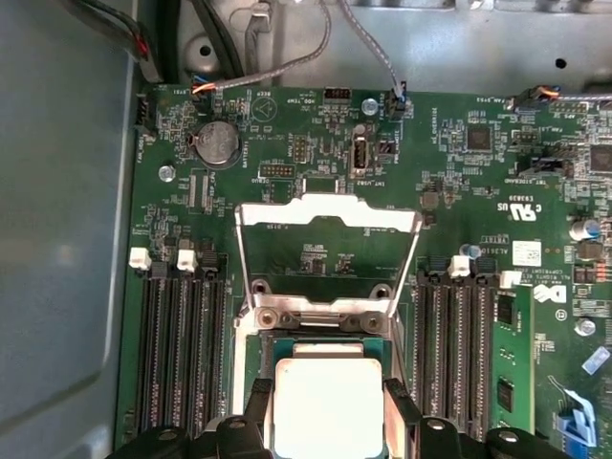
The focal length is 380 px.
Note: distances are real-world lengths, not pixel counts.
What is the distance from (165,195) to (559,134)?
0.619 feet

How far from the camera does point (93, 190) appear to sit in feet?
0.500

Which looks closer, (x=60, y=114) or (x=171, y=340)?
(x=60, y=114)

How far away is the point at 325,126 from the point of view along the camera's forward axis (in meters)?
0.179

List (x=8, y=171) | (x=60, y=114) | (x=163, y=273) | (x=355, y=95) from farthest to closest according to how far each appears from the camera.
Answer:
(x=355, y=95) → (x=163, y=273) → (x=60, y=114) → (x=8, y=171)

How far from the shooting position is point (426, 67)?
0.196 meters

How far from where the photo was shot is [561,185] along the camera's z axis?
0.175 metres

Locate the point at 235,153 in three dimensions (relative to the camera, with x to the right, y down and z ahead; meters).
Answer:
(-0.032, -0.037, 0.174)

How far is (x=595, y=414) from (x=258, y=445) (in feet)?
0.525

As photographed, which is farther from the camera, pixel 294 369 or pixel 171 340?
pixel 171 340

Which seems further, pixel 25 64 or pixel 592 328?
pixel 592 328

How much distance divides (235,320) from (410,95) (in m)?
0.134

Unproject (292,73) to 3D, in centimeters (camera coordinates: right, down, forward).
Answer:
(-0.7, -8.4, 19.7)

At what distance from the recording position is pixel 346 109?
180 millimetres

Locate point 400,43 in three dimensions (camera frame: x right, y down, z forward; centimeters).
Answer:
(4.9, -10.0, 19.7)

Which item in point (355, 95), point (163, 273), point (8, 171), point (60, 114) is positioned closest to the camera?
point (8, 171)

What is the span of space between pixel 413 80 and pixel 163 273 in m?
0.155

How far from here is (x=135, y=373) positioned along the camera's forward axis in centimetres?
17.1

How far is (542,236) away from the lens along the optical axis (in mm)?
174

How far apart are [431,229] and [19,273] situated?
0.521 feet

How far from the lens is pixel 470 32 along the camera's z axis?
0.644 ft

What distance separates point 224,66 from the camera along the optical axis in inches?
7.57
